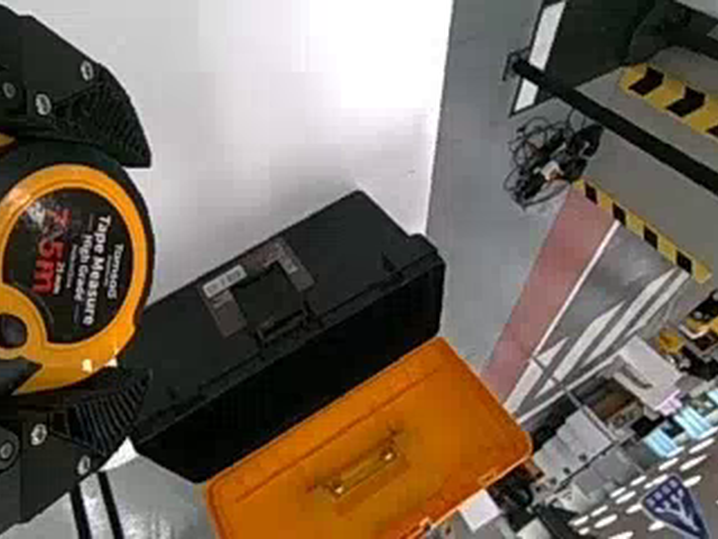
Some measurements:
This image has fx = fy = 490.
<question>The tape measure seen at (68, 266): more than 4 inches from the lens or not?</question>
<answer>Yep</answer>
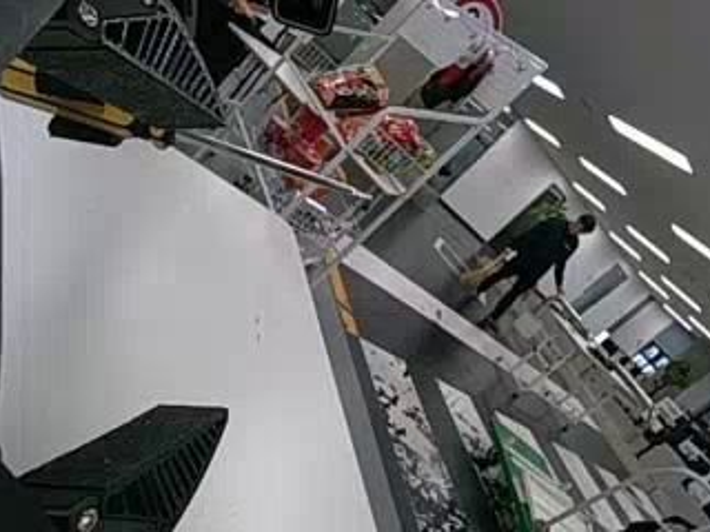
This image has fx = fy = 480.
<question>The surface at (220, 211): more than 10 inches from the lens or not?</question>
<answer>Yep</answer>
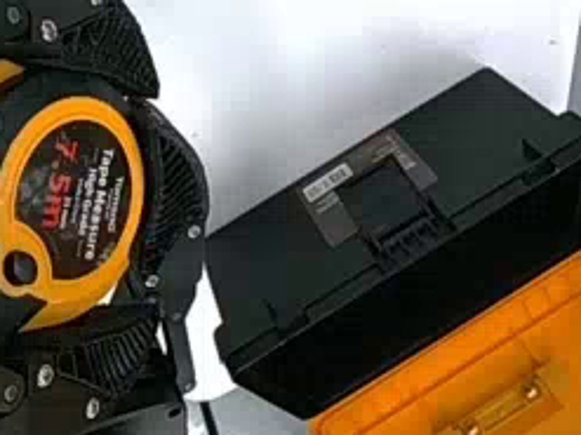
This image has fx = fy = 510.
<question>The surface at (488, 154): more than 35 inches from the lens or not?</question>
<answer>Nope</answer>
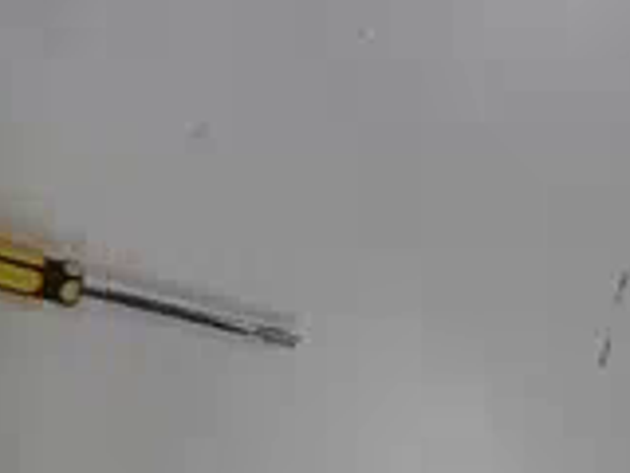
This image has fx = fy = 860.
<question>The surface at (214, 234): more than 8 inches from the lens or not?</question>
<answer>Yep</answer>
